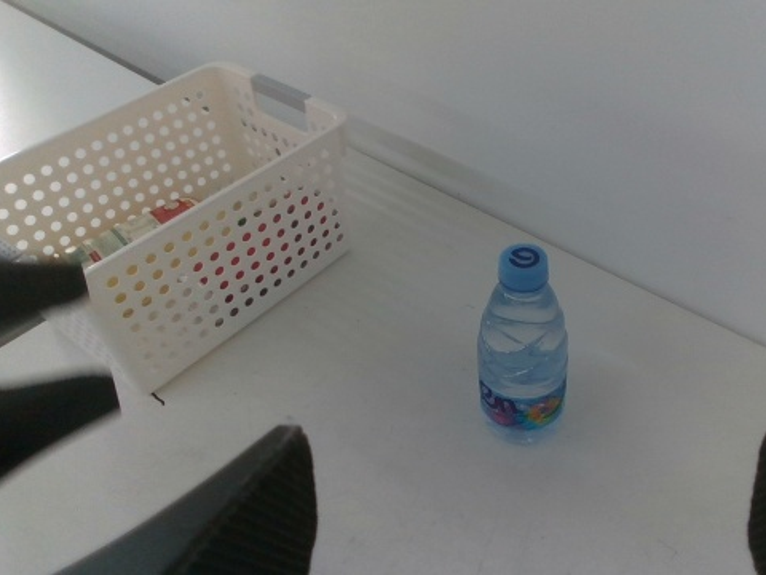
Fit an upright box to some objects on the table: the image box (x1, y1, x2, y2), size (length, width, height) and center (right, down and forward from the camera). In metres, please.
- blue plastic water bottle: [477, 244, 568, 444]; [0.060, 0.033, 0.171]; [0.097, 0.050, 0.492] m

